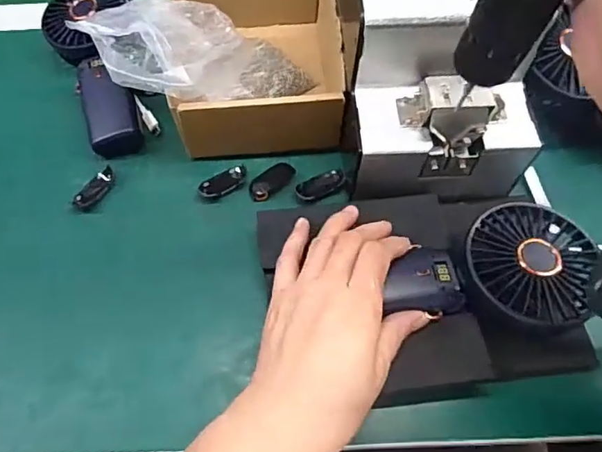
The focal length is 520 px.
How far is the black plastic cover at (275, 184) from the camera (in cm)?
42.8
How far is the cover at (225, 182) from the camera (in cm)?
42.7
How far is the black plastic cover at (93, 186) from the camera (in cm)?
43.0
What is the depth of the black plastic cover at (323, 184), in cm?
42.3
